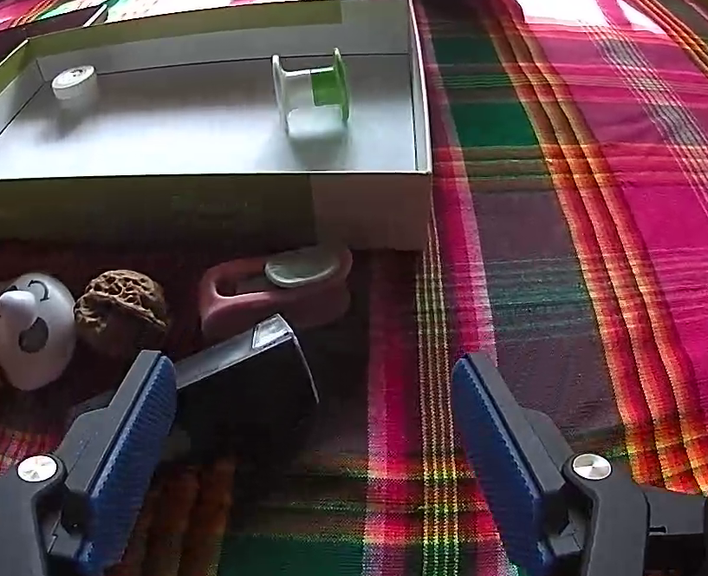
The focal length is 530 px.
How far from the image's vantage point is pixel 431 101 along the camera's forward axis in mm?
248

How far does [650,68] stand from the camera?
26.8cm

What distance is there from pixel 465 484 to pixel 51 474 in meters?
0.104

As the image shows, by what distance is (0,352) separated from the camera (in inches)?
5.93

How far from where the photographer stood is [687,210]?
7.66 inches

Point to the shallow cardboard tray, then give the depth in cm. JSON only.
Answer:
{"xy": [157, 201], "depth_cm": 17.3}

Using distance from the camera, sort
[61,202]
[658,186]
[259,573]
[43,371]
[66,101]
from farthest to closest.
[66,101]
[658,186]
[61,202]
[43,371]
[259,573]

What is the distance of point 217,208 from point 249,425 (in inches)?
2.94

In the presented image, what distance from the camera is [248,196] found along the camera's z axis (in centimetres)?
16.9

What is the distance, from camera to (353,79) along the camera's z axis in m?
0.259

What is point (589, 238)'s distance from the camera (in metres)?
0.189

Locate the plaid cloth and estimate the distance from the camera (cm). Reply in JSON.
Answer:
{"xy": [659, 166], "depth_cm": 21.2}

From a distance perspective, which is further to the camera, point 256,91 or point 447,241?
point 256,91

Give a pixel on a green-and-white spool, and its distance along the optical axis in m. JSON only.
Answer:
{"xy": [313, 93], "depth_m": 0.219}

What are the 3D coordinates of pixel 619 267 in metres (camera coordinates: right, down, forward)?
(0.098, -0.005, 0.179)

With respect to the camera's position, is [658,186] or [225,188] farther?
[658,186]

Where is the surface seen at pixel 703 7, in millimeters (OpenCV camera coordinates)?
(309, -226, 338)

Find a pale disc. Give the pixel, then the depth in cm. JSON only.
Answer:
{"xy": [311, 267], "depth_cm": 15.9}

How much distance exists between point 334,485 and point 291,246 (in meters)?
0.086

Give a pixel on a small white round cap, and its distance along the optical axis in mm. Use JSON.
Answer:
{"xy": [74, 80], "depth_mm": 250}

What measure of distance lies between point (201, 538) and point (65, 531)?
7.0 centimetres

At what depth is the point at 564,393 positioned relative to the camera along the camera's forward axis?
0.152 meters
